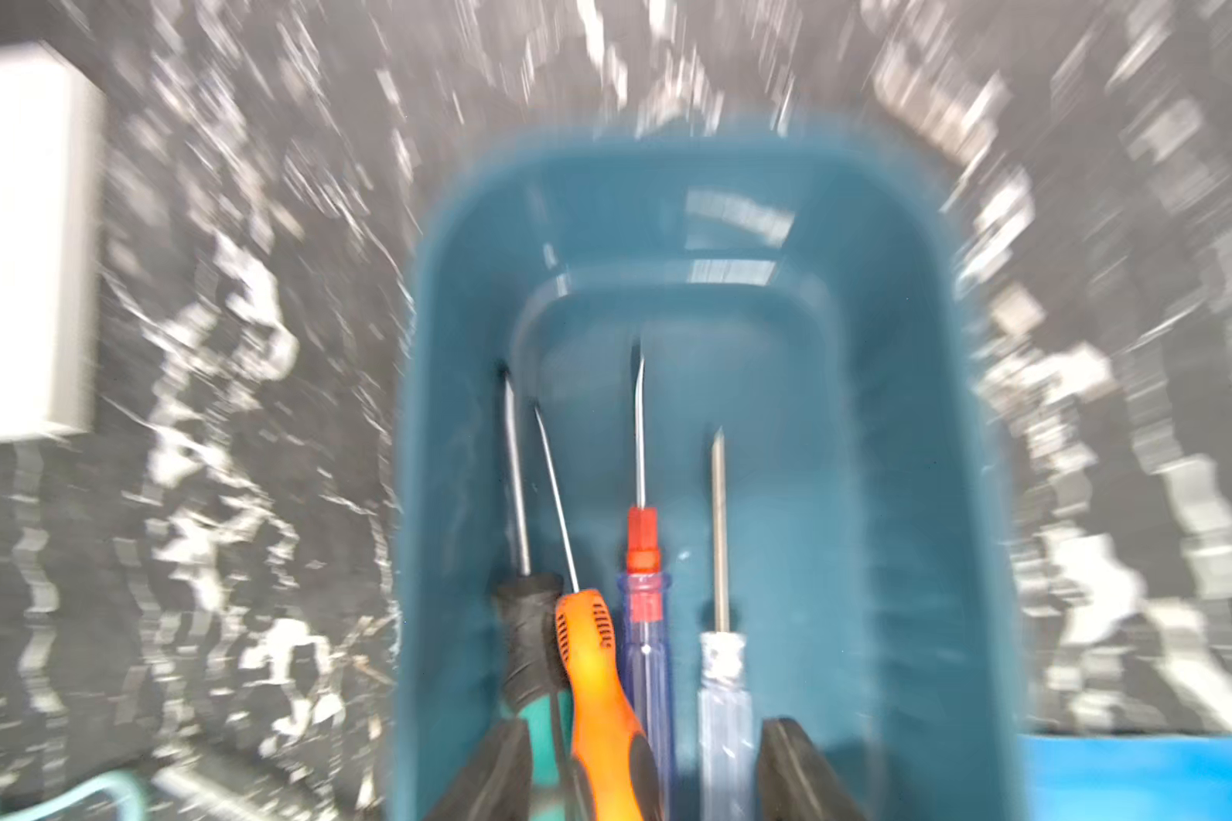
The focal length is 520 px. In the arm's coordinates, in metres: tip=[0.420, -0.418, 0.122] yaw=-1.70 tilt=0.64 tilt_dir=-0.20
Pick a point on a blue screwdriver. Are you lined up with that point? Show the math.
Blue screwdriver: pixel (647, 667)
Where the gripper would land if lowered straight down: (636, 652)
Error right in the image ≈ 0.005 m
Error up in the image ≈ -0.004 m
Image right, in the arm's axes = (cos(yaw), sin(yaw)) = (cos(-1.70), sin(-1.70)) = (-0.129, -0.992)
Image up, in the arm's axes = (-sin(yaw), cos(yaw)) = (0.992, -0.129)
Move = error right · image right + error up · image up = 0.005 · (-0.129, -0.992) + (-0.004) · (0.992, -0.129) = (-0.005, -0.004) m
Goal = tip + move = (0.420, -0.418) + (-0.005, -0.004) = (0.415, -0.422) m
Distance to move = √((-0.005)² + (-0.004)²) = 0.006 m
Lined up (within 0.02 m)? 0.006 < 0.02, so yes
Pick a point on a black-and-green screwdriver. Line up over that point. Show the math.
Black-and-green screwdriver: pixel (526, 642)
Where the gripper would land if lowered straight down: (636, 652)
Error right in the image ≈ -0.037 m
Error up in the image ≈ 0.005 m
Image right, in the arm's axes = (cos(yaw), sin(yaw)) = (cos(-1.70), sin(-1.70)) = (-0.129, -0.992)
Image up, in the arm's axes = (-sin(yaw), cos(yaw)) = (0.992, -0.129)
Move = error right · image right + error up · image up = -0.037 · (-0.129, -0.992) + 0.005 · (0.992, -0.129) = (0.010, 0.036) m
Goal = tip + move = (0.420, -0.418) + (0.010, 0.036) = (0.430, -0.382) m
Distance to move = √(0.010² + 0.036²) = 0.037 m
Already lined up (within 0.02 m)? 0.037 ≥ 0.02, so no
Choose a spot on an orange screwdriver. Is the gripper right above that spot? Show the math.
Orange screwdriver: pixel (605, 723)
Where the gripper would land if lowered straight down: (636, 652)
Error right in the image ≈ -0.011 m
Error up in the image ≈ -0.018 m
Image right, in the arm's axes = (cos(yaw), sin(yaw)) = (cos(-1.70), sin(-1.70)) = (-0.129, -0.992)
Image up, in the arm's axes = (-sin(yaw), cos(yaw)) = (0.992, -0.129)
Move = error right · image right + error up · image up = -0.011 · (-0.129, -0.992) + (-0.018) · (0.992, -0.129) = (-0.016, 0.013) m
Goal = tip + move = (0.420, -0.418) + (-0.016, 0.013) = (0.404, -0.405) m
Distance to move = √((-0.016)² + 0.013²) = 0.021 m
Lined up (within 0.02 m)? 0.021 ≥ 0.02, so no
